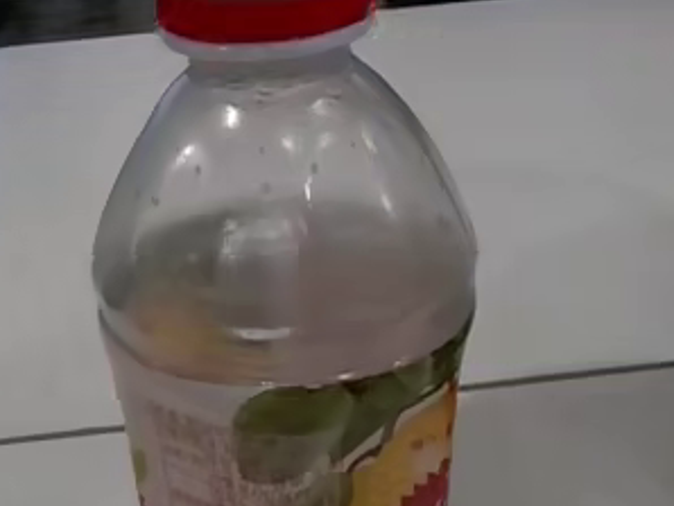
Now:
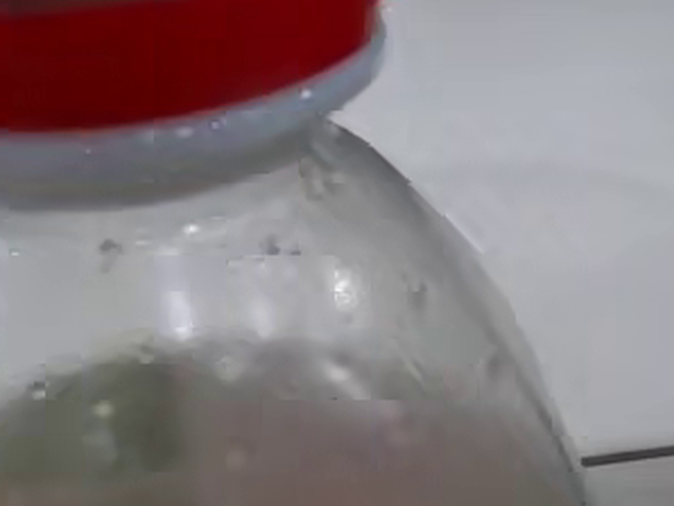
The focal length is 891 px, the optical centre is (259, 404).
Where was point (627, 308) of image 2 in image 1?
[582, 273]
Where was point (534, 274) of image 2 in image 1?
[507, 248]
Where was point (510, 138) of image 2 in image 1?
[488, 143]
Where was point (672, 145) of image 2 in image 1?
[625, 149]
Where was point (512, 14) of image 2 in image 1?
[492, 40]
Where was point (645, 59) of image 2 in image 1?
[606, 80]
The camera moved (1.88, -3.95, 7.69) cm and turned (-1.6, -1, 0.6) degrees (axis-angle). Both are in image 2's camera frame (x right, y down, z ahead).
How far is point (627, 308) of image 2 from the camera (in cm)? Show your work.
Same point in image 1: (582, 273)
Lens distortion: small
With the camera's turn undone = (582, 273) rotated by (1.6, 1, -0.6) degrees = (600, 243)
Shift in y = 243 − 308 = -65 px
Pixels from centre = 243 − 404 = -161 px
Depth = (focal length × move down − pixels from centre × move ahead) ÷ shift = (891 × (-3.95) − (-161) × 7.69) ÷ (-65) = (-3519.45 − (-1238.09)) ÷ (-65) = -2281.36 ÷ (-65) = 35.1 cm
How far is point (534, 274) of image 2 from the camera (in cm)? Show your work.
Same point in image 1: (507, 248)
Lens distortion: small
With the camera's turn undone = (507, 248) rotated by (1.6, 1, -0.6) degrees = (523, 219)
Shift in y = 219 − 274 = -55 px
Pixels from centre = 219 − 404 = -185 px
Depth = (focal length × move down − pixels from centre × move ahead) ÷ shift = (891 × (-3.95) − (-185) × 7.69) ÷ (-55) = (-3519.45 − (-1422.65)) ÷ (-55) = -2096.8 ÷ (-55) = 38.1 cm
